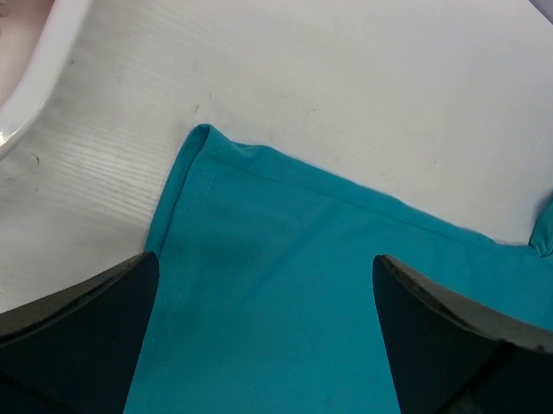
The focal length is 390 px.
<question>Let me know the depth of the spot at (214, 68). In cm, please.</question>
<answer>24.2 centimetres</answer>
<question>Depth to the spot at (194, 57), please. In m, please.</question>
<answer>0.237 metres</answer>
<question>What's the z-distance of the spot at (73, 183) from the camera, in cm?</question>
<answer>20.7 centimetres</answer>
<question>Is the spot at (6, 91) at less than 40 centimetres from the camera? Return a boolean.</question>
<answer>true</answer>
